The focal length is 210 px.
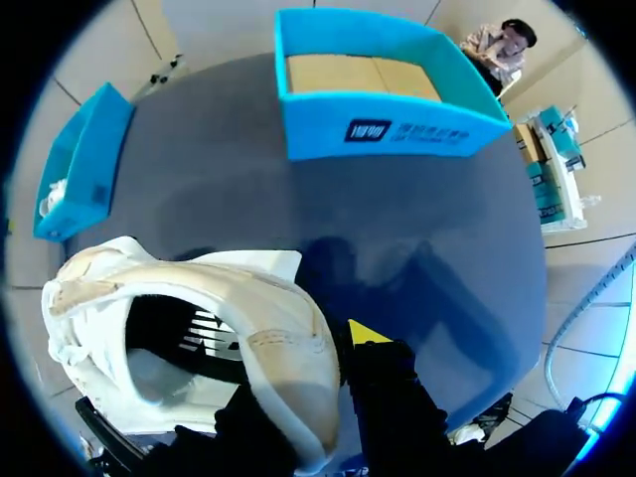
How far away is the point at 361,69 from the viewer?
335 millimetres

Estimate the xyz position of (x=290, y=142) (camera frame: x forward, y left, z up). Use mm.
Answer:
(245, 54, 133)

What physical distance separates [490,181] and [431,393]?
46.5 cm

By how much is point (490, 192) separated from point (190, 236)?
0.582 metres

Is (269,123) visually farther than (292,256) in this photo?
Yes

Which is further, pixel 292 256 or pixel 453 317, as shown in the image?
pixel 453 317

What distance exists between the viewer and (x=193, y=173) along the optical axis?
0.906 feet

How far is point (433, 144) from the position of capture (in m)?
0.292

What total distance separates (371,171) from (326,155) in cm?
7.5

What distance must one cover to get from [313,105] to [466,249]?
0.340m

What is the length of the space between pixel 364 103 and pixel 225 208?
23.6 cm

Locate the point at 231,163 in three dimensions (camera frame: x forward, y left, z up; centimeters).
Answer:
(28.7, 16.0, 12.9)

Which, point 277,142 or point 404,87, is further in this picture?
point 404,87

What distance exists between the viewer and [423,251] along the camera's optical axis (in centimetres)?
31.4

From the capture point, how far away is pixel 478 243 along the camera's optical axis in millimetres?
334

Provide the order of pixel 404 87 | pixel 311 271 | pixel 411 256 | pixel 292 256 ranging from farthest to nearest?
pixel 404 87 > pixel 411 256 > pixel 311 271 > pixel 292 256

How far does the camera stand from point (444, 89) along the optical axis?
0.333 m

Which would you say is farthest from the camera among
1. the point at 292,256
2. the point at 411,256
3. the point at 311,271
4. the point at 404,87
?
the point at 404,87

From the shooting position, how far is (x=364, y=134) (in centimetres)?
25.0

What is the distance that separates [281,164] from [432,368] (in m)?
0.433

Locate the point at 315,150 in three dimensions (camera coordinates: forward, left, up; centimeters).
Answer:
(27.9, 2.4, 13.5)

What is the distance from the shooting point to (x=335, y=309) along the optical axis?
0.288 m

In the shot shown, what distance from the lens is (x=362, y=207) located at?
30.7 cm
